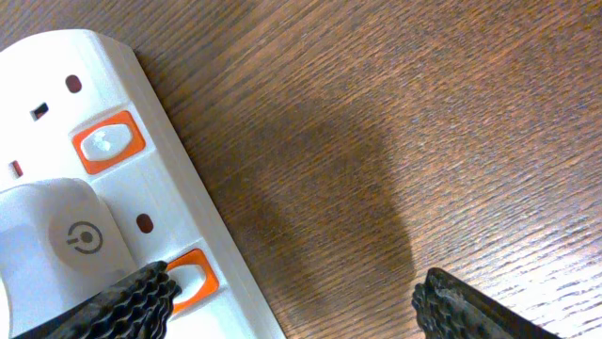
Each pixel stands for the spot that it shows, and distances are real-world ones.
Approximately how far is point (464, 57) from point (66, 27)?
0.17m

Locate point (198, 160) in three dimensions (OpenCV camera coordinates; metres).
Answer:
(-0.041, -0.003, 0.126)

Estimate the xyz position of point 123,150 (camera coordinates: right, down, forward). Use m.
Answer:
(-0.060, -0.006, 0.103)

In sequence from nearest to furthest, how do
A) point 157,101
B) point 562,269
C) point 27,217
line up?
point 27,217, point 562,269, point 157,101

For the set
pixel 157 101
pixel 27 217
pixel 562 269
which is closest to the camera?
pixel 27 217

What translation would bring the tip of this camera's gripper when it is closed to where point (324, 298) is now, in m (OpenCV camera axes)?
(0.010, 0.015, 0.022)

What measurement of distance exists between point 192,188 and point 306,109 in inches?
1.99

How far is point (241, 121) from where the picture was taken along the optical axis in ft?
0.40

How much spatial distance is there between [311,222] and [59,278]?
7.7cm

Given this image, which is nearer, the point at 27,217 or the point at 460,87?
the point at 27,217

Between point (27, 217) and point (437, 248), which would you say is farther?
point (437, 248)

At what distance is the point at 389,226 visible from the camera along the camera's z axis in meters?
0.11

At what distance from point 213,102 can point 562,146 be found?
0.12 metres

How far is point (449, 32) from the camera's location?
102mm

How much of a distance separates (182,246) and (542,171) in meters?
0.12

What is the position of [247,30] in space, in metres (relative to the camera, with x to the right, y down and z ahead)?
(-0.020, -0.054, 0.118)

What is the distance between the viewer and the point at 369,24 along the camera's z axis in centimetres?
10.8

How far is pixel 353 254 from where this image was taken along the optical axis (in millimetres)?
113

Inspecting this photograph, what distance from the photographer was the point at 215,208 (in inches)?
4.63

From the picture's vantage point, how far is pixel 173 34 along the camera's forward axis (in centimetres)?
12.6

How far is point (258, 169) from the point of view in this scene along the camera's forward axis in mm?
120

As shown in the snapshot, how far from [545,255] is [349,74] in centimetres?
8.8

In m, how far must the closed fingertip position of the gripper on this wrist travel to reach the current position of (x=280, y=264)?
0.03

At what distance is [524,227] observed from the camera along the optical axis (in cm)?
9.9

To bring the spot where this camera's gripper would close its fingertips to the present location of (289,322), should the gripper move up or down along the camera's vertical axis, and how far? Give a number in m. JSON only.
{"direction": "down", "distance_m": 0.026}

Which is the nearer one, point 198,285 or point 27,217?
point 27,217

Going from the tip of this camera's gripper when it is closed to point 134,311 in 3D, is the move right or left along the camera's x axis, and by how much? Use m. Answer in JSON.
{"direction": "left", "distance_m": 0.040}
